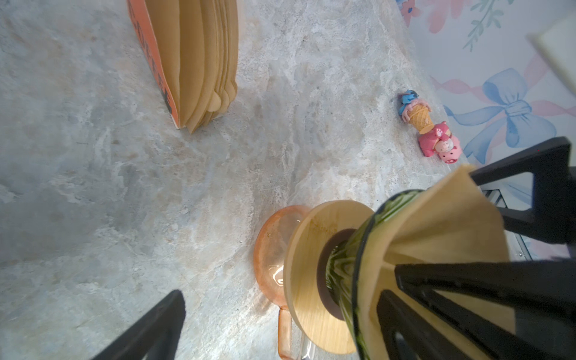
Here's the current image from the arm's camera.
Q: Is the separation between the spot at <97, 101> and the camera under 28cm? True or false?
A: True
